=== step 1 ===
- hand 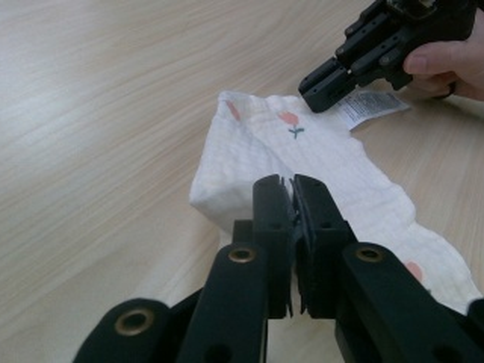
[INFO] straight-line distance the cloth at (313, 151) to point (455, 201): 11.4 cm
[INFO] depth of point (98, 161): 21.9 cm
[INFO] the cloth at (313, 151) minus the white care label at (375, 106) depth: -5.4 cm
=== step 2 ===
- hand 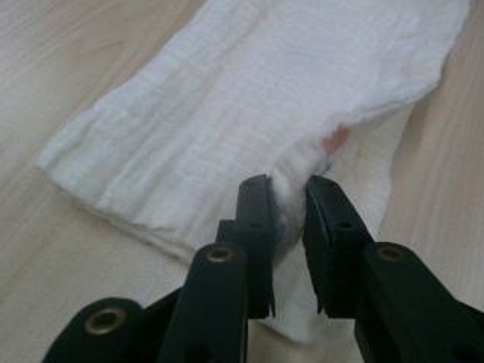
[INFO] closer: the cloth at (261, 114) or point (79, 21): the cloth at (261, 114)
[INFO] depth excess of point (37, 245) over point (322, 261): 5.1 cm
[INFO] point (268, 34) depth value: 18.4 cm
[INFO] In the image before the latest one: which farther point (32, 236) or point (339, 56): point (339, 56)
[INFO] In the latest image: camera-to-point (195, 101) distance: 15.8 cm
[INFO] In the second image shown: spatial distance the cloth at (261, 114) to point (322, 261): 9.4 cm
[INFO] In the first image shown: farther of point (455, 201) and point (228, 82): point (228, 82)
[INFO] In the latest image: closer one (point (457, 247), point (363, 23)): point (457, 247)
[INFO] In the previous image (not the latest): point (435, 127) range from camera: 29.7 cm
